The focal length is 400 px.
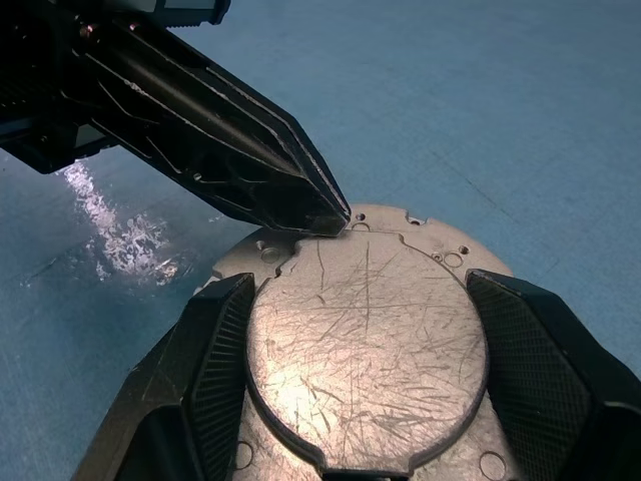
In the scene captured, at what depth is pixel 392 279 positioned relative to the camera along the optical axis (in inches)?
3.93

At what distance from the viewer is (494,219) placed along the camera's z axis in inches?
7.10

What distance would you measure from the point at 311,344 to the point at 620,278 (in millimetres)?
142

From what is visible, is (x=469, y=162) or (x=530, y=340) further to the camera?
(x=469, y=162)

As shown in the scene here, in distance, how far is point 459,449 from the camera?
7.7 cm

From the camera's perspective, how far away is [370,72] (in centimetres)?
26.6

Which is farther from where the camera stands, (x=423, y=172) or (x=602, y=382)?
(x=423, y=172)

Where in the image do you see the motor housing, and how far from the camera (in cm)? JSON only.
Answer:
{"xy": [372, 302], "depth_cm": 9.5}

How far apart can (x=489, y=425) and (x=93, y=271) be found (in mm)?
158

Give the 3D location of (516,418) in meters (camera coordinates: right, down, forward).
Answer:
(0.039, 0.035, 0.076)

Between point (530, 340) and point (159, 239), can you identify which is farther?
point (159, 239)

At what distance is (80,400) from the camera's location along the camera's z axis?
132 millimetres

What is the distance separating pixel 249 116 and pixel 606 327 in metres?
0.146

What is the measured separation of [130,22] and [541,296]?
0.110 m

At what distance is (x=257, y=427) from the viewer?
0.268 feet

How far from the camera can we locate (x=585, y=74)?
0.263 metres

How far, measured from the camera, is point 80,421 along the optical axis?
0.128 m

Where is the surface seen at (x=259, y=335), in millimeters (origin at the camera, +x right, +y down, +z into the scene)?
(-13, 22, 91)
